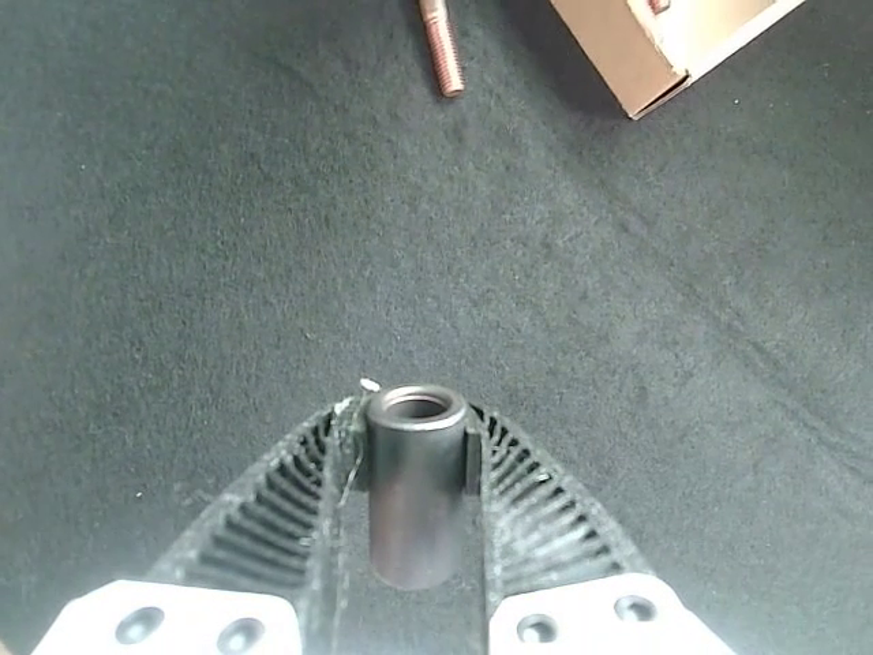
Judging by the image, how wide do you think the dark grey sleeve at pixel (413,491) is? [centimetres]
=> 1.9 centimetres
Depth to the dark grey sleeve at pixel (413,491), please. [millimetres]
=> 120 millimetres
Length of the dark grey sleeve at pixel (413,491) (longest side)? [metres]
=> 0.042 metres
